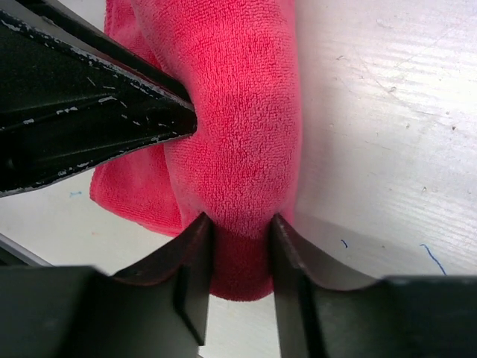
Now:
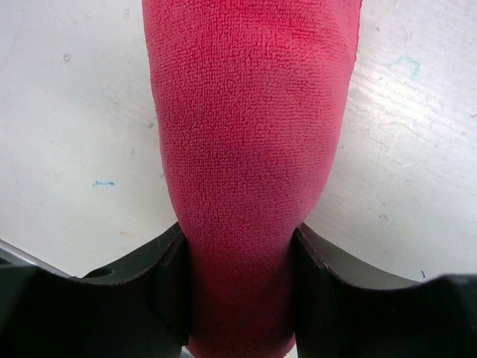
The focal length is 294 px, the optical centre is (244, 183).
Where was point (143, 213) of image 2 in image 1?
[103, 214]
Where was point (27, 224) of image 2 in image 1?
[39, 235]
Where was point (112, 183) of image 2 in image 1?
[80, 193]
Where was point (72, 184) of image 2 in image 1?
[58, 198]
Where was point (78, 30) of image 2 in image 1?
hidden
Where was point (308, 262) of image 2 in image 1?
on the gripper
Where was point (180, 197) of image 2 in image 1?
moved
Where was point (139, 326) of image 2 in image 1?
on the gripper
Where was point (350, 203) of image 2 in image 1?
hidden
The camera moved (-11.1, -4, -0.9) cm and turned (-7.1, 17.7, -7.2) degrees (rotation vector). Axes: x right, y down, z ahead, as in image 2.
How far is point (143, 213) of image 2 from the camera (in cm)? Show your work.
In image 1: (103, 214)
Lens distortion: small
Without the rotation = (103, 214) rotated by (7.1, -17.7, 7.2) degrees = (-34, 151)
Parallax in x = -34 − 143 = -177 px
Pixels from centre = -34 − 244 = -278 px
Depth = (focal length × move right − pixels from centre × move ahead) / parallax = (294 × (-11.1) − (-278) × (-0.9)) / (-177) = (-3263.4 − 250.2) / (-177) = -3513.6 / (-177) = 19.9 cm
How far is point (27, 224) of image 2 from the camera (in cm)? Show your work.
In image 1: (39, 235)
Lens distortion: small
Without the rotation = (39, 235) rotated by (7.1, -17.7, 7.2) degrees = (-141, 168)
Parallax in x = -141 − 27 = -168 px
Pixels from centre = -141 − 244 = -385 px
Depth = (focal length × move right − pixels from centre × move ahead) / parallax = (294 × (-11.1) − (-385) × (-0.9)) / (-168) = (-3263.4 − 346.5) / (-168) = -3609.9 / (-168) = 21.5 cm
